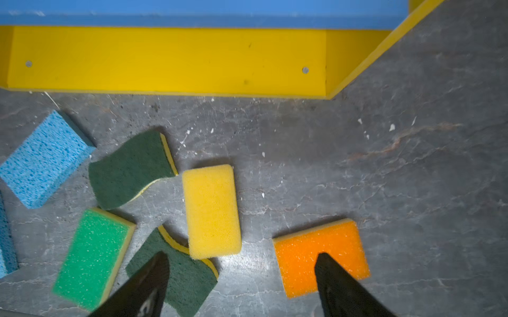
* **the floor wavy sponge located at (140, 163) side-to-side offset from the jaws:** Left 15 cm.
* **end effector lateral offset to the thick yellow sponge located at (209, 183):** Left 5 cm.
* **gripper move toward the dark green wavy sponge located at (193, 274):** Left 7 cm, down 15 cm, forward 9 cm.
* **axial distance tip to the floor wavy sponge located at (140, 163):** 16 cm.
* **the orange-topped sponge located at (334, 238) offset left or right of the fingertips:** Right 12 cm.
* **forward distance from fingertips along the tool axis to the thick yellow sponge located at (209, 183):** 14 cm.
